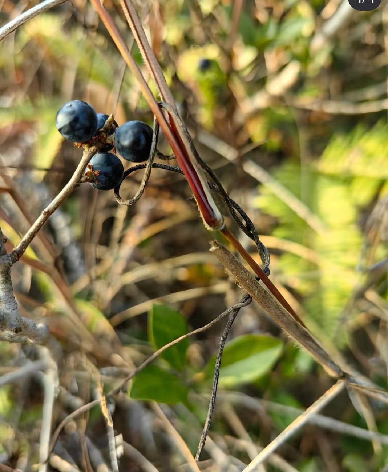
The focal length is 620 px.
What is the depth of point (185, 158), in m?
0.093
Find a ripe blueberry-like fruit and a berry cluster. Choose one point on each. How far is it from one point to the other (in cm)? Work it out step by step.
Ripe blueberry-like fruit: at (76, 121), depth ≈ 9.6 cm
Berry cluster: at (110, 138), depth ≈ 10.3 cm
Gap in the image plane ≈ 0.5 cm
Depth gap = 10.3 - 9.6 = 0.7 cm
Straight-line distance = √(gap in the image plane² + depth gap²) = √(0.5² + 0.7²) = 0.9 cm
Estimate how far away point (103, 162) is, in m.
0.102
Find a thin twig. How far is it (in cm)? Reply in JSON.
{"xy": [134, 373], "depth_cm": 13.1}
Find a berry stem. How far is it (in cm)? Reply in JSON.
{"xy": [54, 203], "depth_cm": 9.8}
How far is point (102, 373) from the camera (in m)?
0.168
